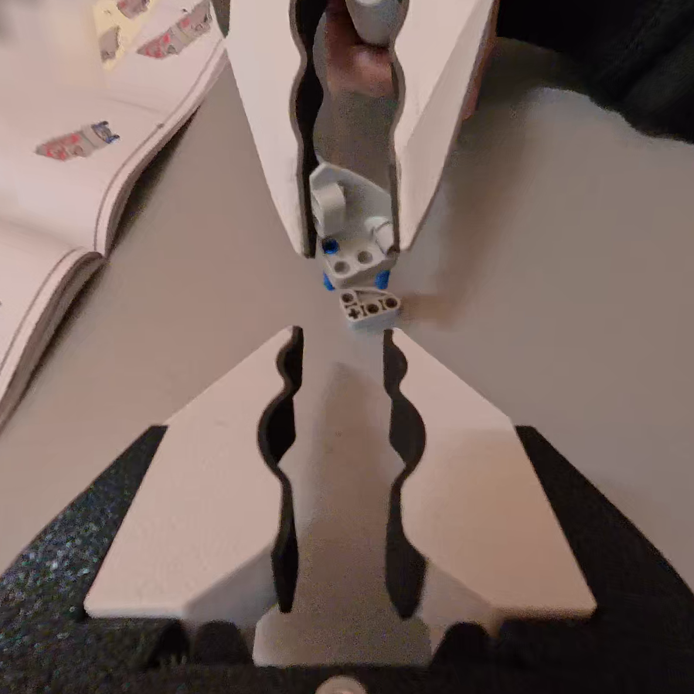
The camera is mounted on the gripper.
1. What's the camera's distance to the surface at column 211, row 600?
roughly 2.4 inches
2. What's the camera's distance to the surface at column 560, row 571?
roughly 2.6 inches
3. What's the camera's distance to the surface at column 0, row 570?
roughly 6.3 inches
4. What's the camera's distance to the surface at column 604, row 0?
roughly 8.3 inches
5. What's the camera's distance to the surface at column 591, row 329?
roughly 7.8 inches
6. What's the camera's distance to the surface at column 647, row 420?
roughly 7.1 inches
